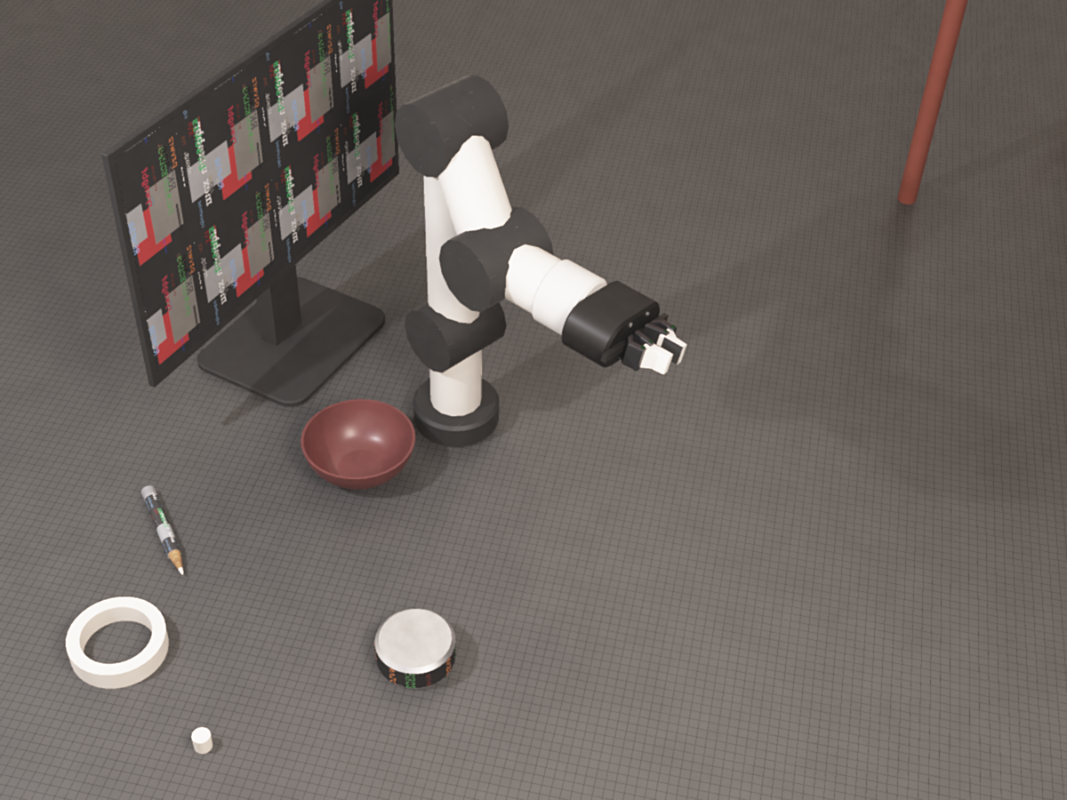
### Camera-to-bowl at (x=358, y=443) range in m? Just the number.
1.76

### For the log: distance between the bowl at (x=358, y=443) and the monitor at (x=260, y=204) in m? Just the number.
0.31

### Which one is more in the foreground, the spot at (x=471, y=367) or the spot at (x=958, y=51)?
spot at (x=471, y=367)

